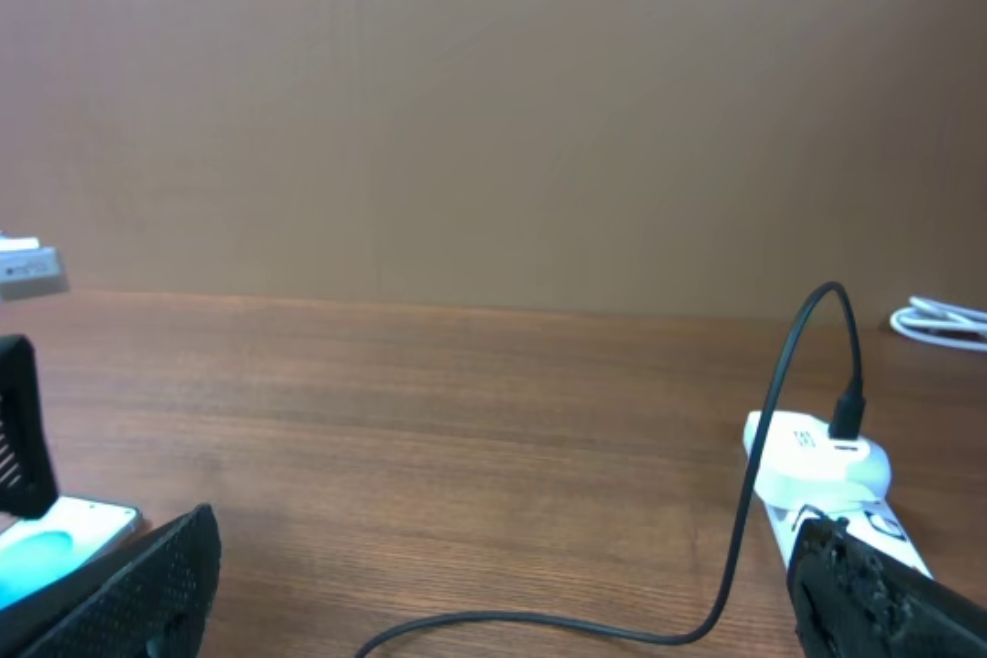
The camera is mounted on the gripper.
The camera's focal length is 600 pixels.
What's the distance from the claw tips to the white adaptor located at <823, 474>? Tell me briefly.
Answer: Close to 0.284 m.
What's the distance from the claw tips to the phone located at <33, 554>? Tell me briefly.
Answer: Close to 0.356 m.
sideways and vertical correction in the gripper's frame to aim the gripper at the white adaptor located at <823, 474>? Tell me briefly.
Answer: You'd move 0.170 m right and 0.133 m down.
